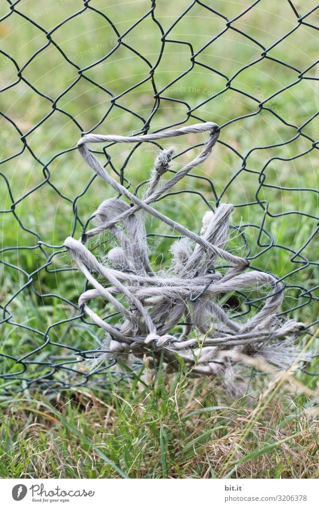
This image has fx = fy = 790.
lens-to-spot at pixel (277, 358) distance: 897 mm
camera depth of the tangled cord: 807 mm
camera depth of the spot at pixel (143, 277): 801 mm
